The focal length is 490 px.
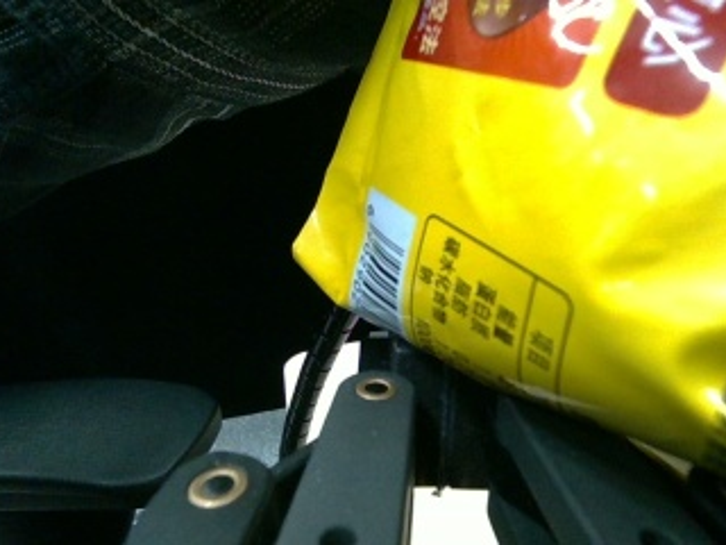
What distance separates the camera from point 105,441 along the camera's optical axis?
0.884ft

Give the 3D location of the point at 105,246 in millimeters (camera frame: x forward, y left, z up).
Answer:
(977, 501, 51)

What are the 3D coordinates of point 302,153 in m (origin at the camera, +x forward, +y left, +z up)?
(0.904, 0.109, 0.217)

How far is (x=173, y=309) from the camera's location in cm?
101.5

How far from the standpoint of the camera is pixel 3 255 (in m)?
0.998

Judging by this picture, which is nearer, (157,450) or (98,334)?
(157,450)

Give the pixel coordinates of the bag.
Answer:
[625, 228]

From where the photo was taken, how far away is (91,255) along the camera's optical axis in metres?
0.985

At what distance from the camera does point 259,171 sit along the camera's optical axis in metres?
0.916

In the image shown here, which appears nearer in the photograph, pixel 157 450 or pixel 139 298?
pixel 157 450

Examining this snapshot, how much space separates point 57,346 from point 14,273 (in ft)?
0.560

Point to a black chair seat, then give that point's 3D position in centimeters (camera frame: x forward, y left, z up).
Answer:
(48,428), at (27.9, 17.5, -8.7)

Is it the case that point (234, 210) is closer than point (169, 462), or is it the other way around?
point (169, 462)

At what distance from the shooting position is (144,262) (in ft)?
3.226

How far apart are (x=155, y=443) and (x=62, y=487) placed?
0.146 feet

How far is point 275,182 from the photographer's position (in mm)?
923

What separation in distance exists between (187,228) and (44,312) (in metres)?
0.368

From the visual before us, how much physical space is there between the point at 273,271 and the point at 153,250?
0.235 metres

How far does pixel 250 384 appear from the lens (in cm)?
108.8
